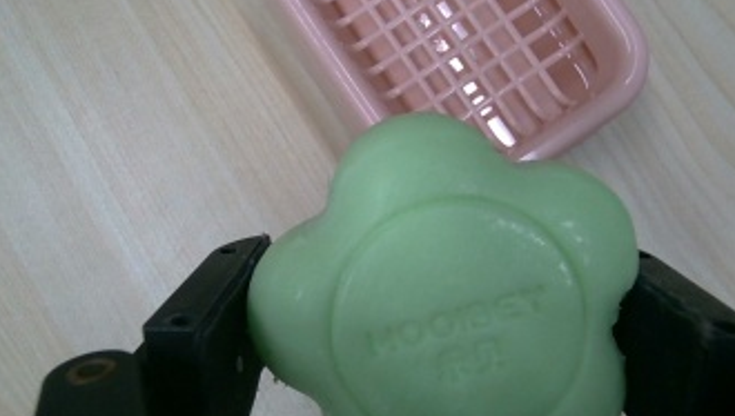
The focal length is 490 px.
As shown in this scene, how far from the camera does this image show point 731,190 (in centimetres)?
17.0

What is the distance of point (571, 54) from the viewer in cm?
16.0

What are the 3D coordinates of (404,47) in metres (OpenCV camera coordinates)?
(0.012, -0.054, 0.165)

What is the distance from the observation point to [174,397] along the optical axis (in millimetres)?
67

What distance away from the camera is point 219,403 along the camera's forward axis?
0.233 ft

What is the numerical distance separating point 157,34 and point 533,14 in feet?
0.441

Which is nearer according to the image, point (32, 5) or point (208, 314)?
point (208, 314)

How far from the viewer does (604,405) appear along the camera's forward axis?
7.3 centimetres

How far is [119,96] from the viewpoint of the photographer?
180 millimetres

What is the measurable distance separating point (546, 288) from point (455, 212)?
1.7 cm

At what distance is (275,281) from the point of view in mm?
75

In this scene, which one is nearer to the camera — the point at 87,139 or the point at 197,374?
the point at 197,374

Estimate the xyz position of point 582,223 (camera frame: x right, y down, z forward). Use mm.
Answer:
(32, 2, 72)

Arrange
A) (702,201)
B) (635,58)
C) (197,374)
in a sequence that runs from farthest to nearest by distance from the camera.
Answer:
(702,201)
(635,58)
(197,374)

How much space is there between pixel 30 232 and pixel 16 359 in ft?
0.149

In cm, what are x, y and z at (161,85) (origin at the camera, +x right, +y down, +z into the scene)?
(-7.5, -4.5, 18.0)

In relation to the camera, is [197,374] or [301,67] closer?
[197,374]

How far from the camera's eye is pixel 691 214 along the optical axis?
170 millimetres

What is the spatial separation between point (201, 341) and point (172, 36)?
15.0 centimetres

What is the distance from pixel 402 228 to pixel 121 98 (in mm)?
153

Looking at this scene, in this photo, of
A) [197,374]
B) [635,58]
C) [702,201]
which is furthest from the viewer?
[702,201]

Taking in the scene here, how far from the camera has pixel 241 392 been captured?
0.080 meters

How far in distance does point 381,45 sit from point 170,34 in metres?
0.080
